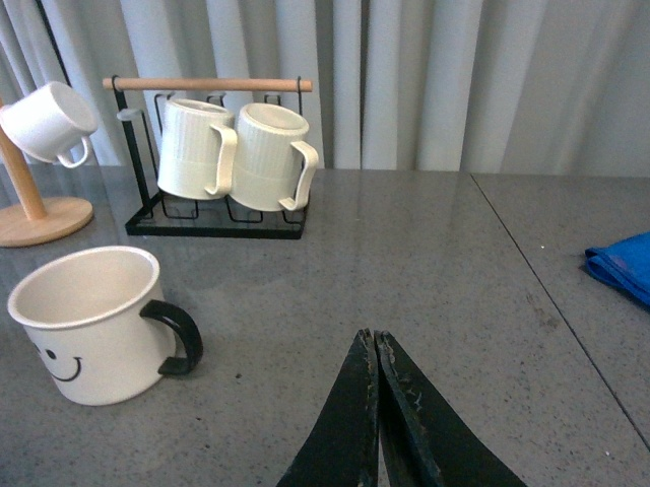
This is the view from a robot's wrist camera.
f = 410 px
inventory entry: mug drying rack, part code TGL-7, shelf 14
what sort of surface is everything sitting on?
the things are sitting on a grey, speckled tabletop.
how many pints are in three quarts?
six pints
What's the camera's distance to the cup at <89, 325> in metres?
0.252 metres
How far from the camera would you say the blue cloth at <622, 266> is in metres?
0.415 metres
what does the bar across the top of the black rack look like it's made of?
light-coloured wood
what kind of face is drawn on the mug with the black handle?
smiley
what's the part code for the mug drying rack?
the part code is TGL-7.
